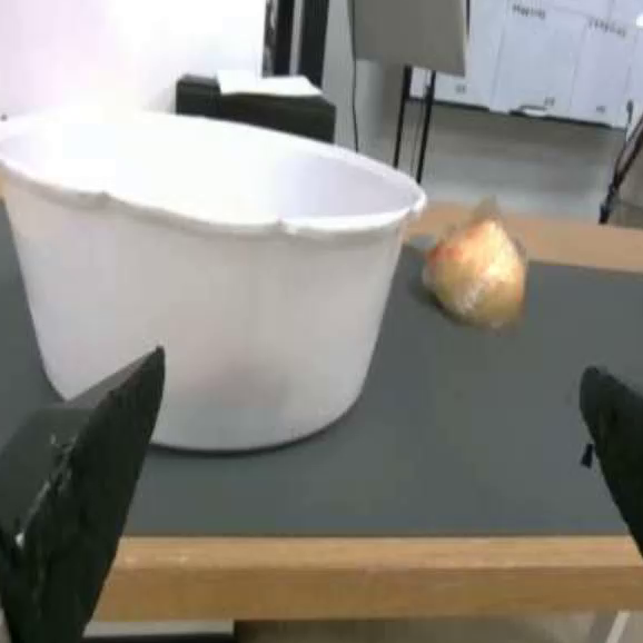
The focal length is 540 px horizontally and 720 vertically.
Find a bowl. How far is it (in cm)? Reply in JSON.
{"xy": [206, 269], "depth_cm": 23.1}
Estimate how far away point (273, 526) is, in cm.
24.6
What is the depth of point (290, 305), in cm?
25.4
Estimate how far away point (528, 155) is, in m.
3.292
